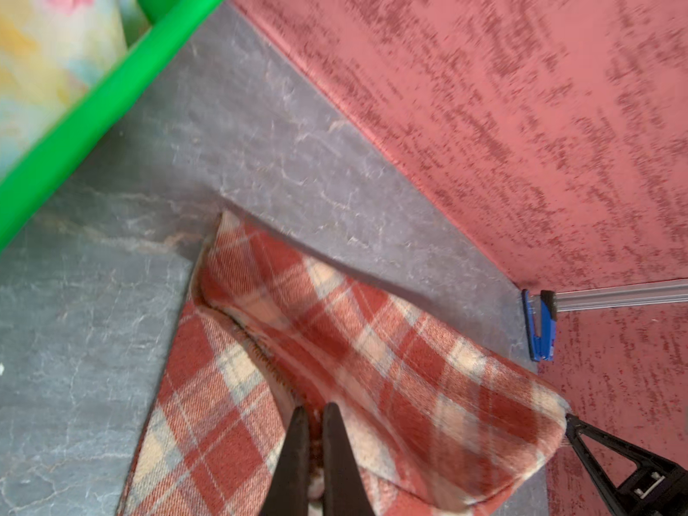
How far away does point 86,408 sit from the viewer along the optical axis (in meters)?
0.177

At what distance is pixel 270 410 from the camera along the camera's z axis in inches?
9.71

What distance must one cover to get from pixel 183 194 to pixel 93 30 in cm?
11.9

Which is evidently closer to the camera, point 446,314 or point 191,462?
point 191,462

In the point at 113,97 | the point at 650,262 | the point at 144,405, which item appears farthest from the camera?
the point at 650,262

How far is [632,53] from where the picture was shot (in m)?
0.337

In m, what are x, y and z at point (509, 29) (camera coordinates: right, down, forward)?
(0.177, -0.233, 0.334)

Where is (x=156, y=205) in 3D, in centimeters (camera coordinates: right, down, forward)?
(-16.0, -4.1, 23.0)

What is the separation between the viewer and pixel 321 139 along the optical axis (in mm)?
387

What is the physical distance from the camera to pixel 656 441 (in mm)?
608

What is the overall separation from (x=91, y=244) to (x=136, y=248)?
0.028 m

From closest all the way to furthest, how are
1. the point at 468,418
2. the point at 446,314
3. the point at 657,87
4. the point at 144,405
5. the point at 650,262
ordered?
the point at 144,405, the point at 468,418, the point at 657,87, the point at 446,314, the point at 650,262

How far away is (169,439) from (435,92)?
46.7 cm

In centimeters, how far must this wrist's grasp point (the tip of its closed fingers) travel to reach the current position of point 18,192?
14.6

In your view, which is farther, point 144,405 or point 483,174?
point 483,174

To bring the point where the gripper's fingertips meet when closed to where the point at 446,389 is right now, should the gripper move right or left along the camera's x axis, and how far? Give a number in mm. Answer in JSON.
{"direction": "right", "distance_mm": 123}

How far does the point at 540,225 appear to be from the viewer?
1.937ft

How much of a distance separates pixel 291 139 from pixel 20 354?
0.303 m

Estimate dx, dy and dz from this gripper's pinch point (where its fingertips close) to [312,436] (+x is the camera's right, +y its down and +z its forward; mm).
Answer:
(1, -3, -12)

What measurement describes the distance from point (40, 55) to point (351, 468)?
227mm

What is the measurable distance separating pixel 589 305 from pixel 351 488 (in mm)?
902

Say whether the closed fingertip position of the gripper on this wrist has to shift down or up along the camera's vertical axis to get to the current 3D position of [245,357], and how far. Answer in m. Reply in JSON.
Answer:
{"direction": "down", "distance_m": 0.031}

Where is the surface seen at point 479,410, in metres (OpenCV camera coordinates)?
(0.144, 0.154, 0.332)

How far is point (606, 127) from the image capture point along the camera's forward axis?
409 millimetres

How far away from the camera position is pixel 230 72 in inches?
12.21

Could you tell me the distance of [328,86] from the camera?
42.4cm

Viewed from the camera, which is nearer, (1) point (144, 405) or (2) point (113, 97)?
(2) point (113, 97)
